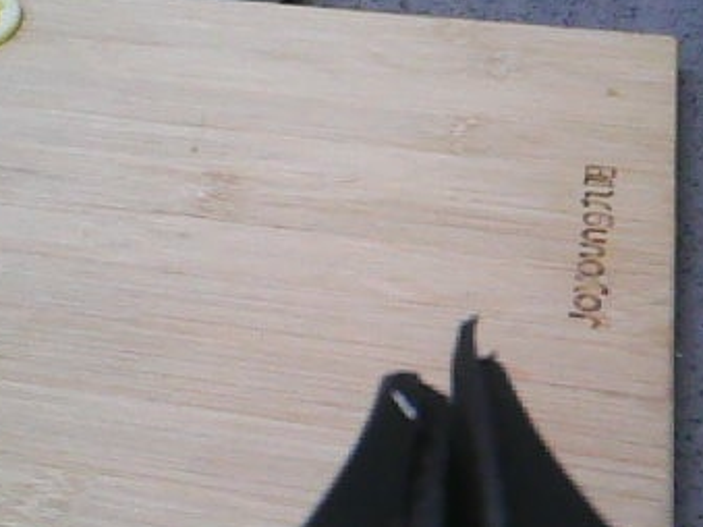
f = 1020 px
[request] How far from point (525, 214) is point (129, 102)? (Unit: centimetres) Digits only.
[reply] 15.0
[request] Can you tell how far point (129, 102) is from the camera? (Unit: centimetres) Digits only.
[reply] 36.7
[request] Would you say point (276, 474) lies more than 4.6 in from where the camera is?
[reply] Yes
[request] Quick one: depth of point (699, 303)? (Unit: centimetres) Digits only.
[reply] 30.2
